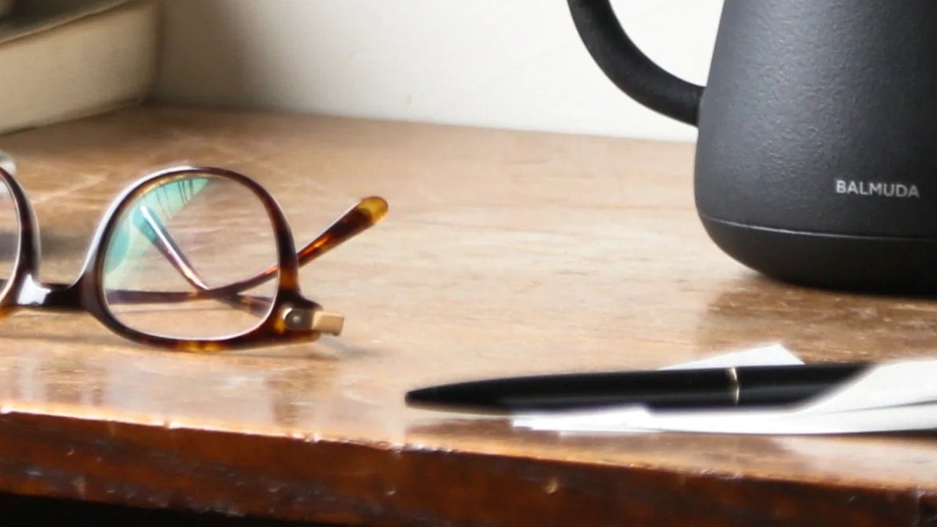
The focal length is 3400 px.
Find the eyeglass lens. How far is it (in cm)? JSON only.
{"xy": [190, 260], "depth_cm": 89.4}
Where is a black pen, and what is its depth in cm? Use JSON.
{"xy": [644, 388], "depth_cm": 78.6}
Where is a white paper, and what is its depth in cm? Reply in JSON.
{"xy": [844, 403], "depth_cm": 78.2}
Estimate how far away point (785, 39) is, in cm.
90.1
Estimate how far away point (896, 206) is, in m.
0.884
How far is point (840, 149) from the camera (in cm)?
88.7
